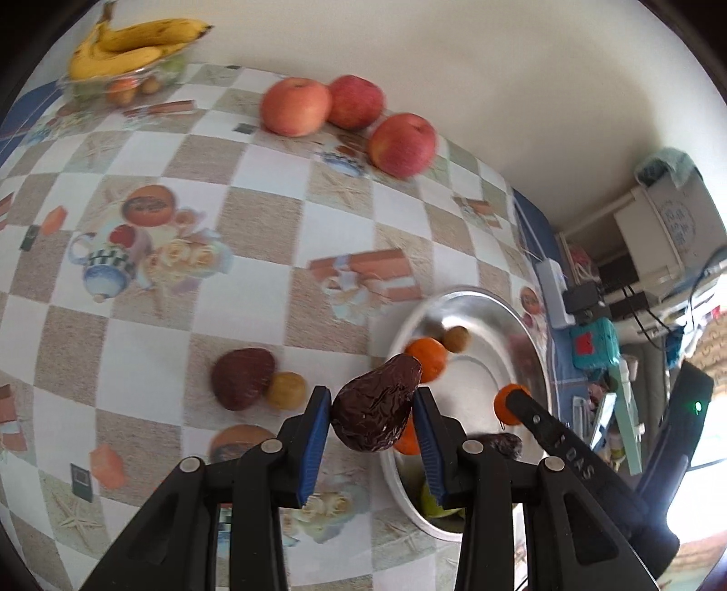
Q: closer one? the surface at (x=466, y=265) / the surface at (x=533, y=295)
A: surface at (x=466, y=265)
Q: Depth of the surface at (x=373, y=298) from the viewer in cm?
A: 22.6
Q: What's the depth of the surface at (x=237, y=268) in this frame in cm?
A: 18.0
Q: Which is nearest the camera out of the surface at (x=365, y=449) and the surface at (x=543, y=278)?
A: surface at (x=365, y=449)
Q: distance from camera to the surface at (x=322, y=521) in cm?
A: 15.4
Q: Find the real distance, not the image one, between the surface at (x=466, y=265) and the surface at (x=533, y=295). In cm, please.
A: 13.9
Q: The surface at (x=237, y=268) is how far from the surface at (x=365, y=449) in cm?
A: 14.7
